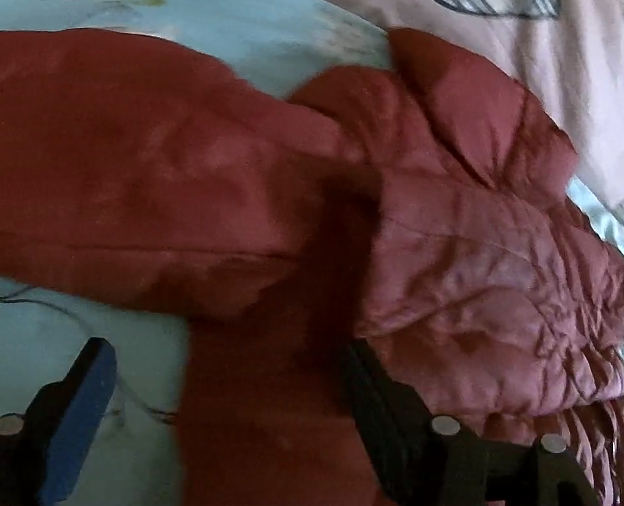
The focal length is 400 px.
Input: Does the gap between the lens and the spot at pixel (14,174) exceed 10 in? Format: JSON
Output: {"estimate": false}
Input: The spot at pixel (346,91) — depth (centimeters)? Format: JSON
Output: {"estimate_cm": 25.7}
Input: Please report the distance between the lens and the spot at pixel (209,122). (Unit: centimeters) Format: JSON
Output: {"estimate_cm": 16.4}
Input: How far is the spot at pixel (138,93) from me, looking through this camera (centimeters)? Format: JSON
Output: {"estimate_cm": 16.1}
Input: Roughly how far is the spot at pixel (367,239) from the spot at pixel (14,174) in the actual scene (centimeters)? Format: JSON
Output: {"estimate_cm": 15.3}
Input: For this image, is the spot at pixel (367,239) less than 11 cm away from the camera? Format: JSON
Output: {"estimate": false}
